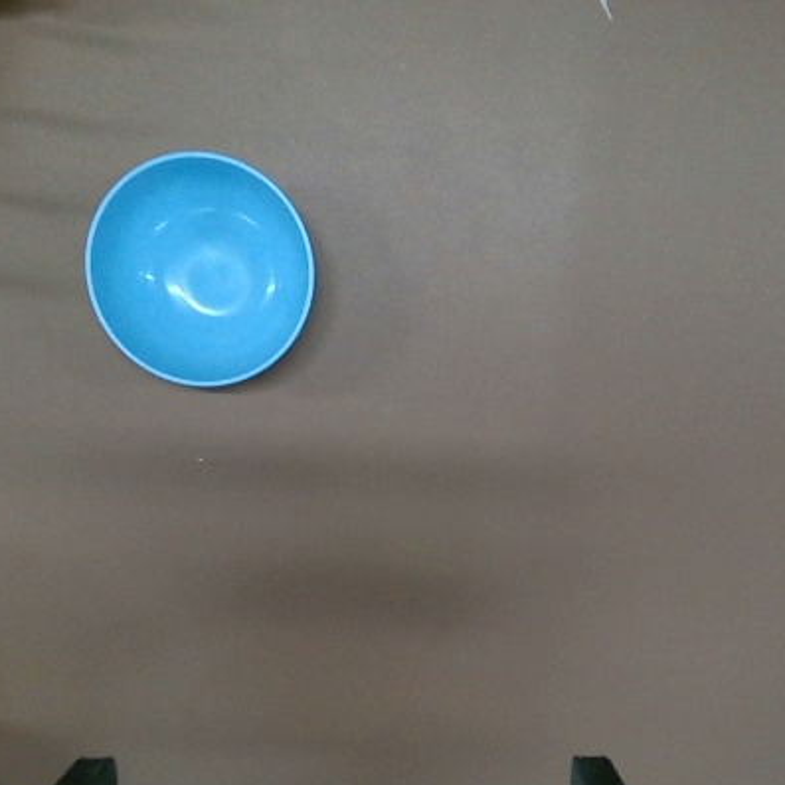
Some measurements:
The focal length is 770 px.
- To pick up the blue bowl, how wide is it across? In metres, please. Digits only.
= 0.135
